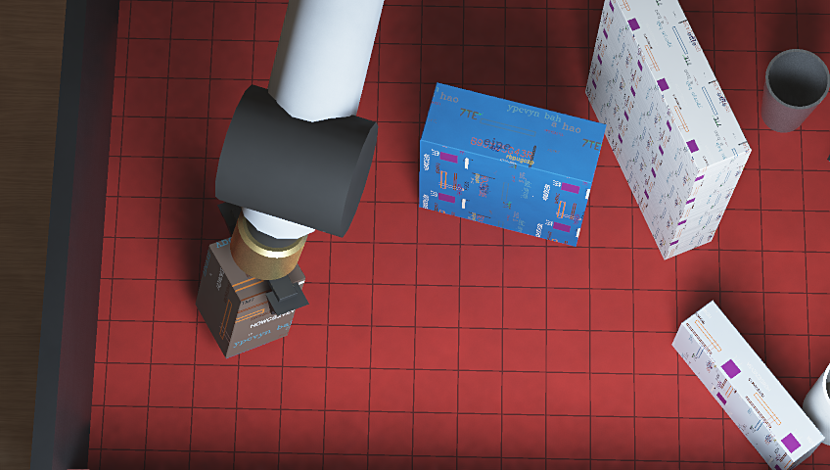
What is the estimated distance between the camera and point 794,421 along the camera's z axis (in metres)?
2.09

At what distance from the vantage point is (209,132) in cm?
227.6

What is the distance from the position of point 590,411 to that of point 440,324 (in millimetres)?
179

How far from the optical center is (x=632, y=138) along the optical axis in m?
2.16

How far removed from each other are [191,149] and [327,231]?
39.3 centimetres

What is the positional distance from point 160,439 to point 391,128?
41.2 centimetres

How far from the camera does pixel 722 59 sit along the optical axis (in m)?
2.30

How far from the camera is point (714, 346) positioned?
211.7 cm

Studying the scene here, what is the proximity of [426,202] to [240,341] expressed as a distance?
0.25 meters

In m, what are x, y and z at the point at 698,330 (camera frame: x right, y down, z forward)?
(0.282, 0.095, 2.122)

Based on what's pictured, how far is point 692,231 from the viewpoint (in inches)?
85.40

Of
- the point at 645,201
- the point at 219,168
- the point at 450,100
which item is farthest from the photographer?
the point at 645,201

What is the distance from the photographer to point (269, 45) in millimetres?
2307

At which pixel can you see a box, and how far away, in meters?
[746,389], 2.103 meters

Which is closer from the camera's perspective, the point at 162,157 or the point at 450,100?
the point at 450,100

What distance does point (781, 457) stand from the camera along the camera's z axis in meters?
2.11

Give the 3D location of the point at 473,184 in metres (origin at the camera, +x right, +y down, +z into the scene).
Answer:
(0.058, -0.051, 2.139)

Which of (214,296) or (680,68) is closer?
(680,68)
